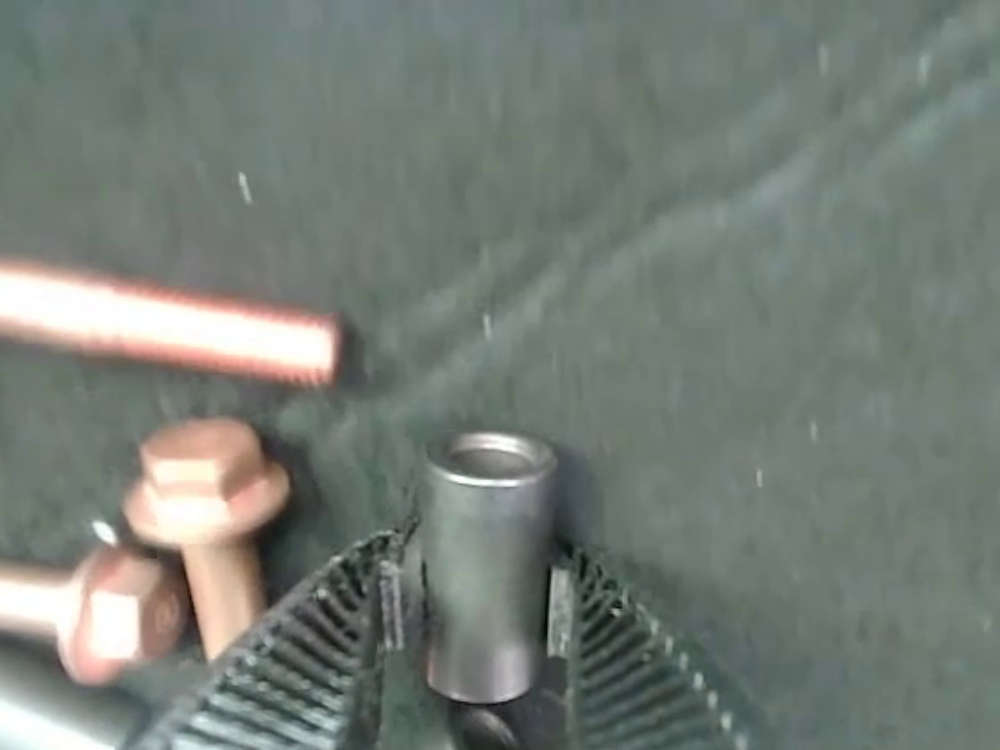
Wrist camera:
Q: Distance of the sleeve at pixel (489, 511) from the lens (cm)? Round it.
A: 12 centimeters
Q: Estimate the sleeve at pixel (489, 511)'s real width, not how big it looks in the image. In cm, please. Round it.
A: 2 centimeters
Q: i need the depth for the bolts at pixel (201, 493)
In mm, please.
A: 139 millimeters
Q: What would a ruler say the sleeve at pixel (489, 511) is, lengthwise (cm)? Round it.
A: 4 centimeters
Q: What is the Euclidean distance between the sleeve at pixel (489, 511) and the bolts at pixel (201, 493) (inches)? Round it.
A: 2 inches
